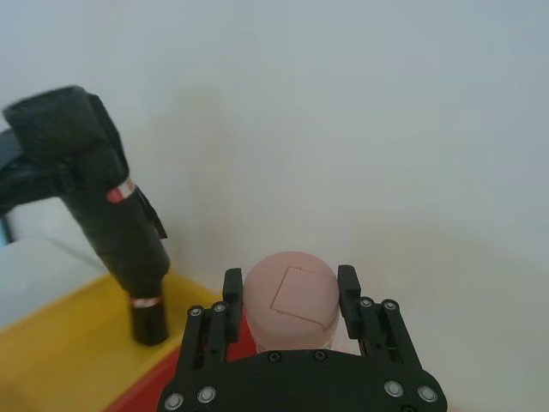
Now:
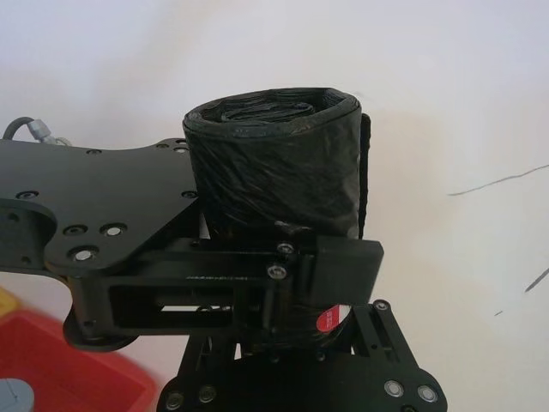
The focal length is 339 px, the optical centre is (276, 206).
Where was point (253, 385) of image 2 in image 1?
moved
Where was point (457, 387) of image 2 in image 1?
out of view
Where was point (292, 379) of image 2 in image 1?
moved
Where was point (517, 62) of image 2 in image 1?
out of view
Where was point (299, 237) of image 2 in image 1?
moved
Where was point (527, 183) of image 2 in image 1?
out of view
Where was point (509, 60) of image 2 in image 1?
out of view
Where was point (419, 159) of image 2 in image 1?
out of view
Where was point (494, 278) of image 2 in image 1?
out of view
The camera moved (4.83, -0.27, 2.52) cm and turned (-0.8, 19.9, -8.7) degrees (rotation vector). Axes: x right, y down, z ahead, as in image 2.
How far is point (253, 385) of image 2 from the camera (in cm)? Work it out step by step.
Match in image 1: it moved, so can't triangulate
Depth ≈ 10.0 cm
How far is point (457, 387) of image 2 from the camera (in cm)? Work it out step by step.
Match in image 1: out of view, so can't triangulate
Depth ≈ 24.0 cm
